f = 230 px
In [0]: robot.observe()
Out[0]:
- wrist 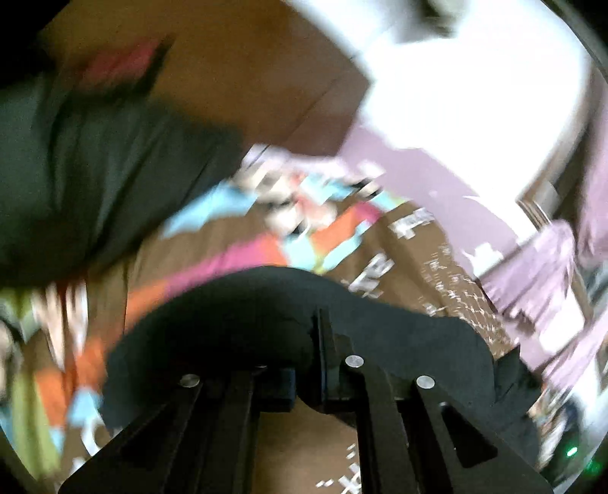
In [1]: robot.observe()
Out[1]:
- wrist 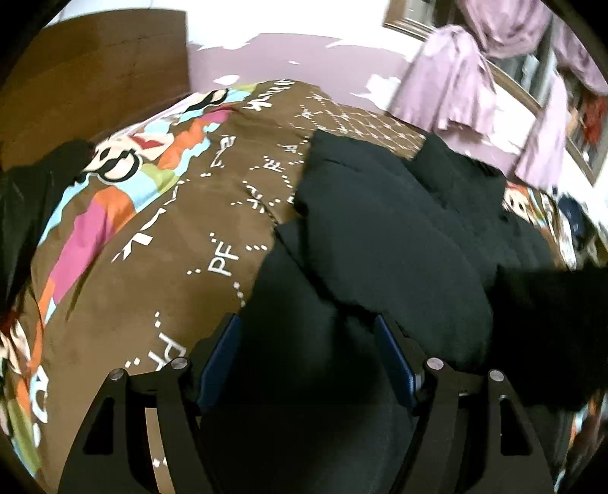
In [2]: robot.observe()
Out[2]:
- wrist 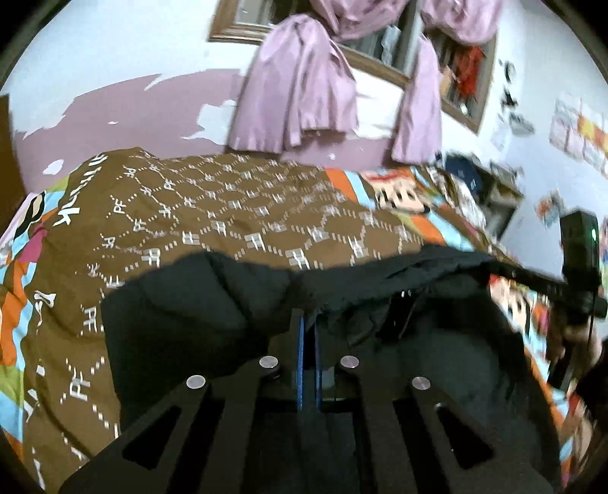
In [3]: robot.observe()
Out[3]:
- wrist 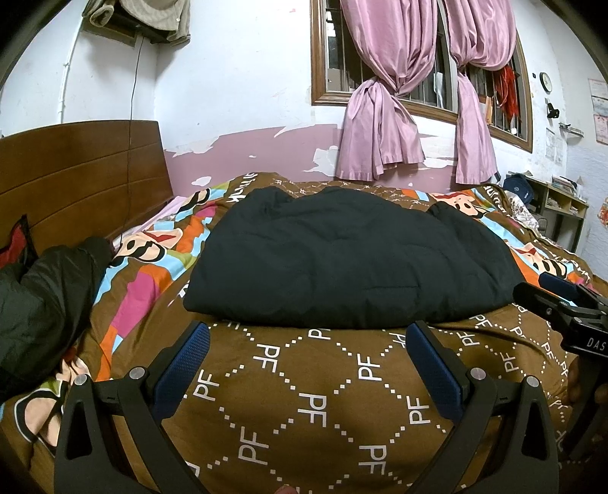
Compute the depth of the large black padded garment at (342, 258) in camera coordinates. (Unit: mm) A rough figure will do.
253 mm.
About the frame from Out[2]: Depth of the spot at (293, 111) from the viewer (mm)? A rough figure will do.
647 mm.
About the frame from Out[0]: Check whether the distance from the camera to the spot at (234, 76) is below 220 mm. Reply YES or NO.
NO.
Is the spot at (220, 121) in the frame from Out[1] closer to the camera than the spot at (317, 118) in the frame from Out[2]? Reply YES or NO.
YES.
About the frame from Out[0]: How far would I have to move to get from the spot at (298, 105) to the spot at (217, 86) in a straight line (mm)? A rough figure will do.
316 mm.
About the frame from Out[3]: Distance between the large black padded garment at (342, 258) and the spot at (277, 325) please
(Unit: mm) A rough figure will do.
106 mm.
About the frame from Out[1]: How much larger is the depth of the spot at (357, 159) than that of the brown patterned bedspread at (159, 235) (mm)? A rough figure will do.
47 mm.
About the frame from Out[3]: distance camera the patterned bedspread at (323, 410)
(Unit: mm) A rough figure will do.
176 mm.
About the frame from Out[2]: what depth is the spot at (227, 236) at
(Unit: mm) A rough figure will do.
354 mm.
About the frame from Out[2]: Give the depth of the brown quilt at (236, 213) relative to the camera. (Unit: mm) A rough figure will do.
450 mm.
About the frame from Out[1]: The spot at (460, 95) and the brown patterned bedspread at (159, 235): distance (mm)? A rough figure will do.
1051 mm.
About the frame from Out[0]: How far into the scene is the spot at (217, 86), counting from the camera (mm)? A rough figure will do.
406 mm.
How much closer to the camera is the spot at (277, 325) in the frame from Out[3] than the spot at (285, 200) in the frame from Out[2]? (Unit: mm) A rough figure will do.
256 mm.
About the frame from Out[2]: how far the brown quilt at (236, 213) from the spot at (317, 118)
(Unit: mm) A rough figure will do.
504 mm.
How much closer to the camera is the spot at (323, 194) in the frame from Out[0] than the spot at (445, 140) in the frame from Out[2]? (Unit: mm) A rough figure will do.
522 mm.
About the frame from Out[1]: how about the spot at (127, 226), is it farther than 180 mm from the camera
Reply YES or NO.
YES.
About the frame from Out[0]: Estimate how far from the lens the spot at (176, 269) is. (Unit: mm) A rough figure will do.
252 mm.
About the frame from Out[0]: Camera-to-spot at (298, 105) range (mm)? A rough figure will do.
648 mm.
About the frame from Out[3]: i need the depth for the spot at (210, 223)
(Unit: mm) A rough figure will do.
712 mm.
